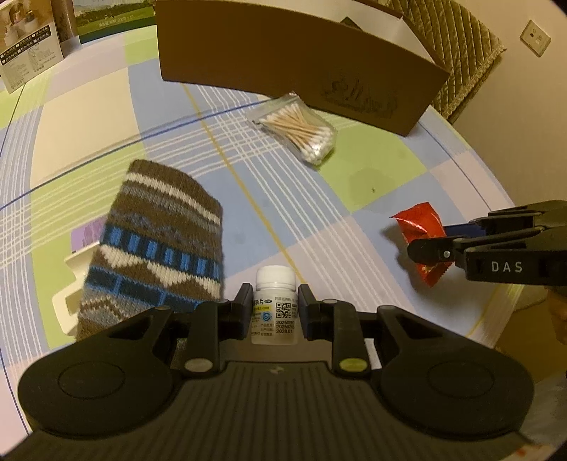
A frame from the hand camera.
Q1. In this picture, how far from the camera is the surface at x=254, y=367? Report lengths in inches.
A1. 2.4 in

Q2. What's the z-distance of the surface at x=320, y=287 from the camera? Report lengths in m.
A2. 0.201 m

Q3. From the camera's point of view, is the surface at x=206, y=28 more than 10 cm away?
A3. yes

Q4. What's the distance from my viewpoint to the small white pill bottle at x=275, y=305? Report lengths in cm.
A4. 13.7 cm

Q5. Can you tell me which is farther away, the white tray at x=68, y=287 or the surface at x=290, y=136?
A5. the surface at x=290, y=136

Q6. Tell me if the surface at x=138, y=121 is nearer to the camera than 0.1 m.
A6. no

